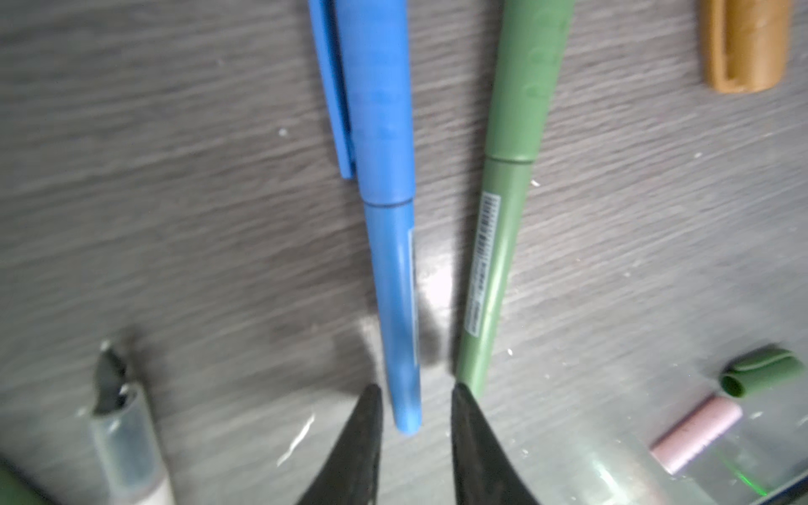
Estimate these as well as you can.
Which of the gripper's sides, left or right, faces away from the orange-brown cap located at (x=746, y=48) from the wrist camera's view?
left
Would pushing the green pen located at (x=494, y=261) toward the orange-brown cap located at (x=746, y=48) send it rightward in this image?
yes
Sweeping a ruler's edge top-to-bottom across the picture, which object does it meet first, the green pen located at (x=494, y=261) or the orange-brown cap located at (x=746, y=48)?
the orange-brown cap
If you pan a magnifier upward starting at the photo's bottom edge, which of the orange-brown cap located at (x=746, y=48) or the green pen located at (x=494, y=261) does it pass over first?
the green pen
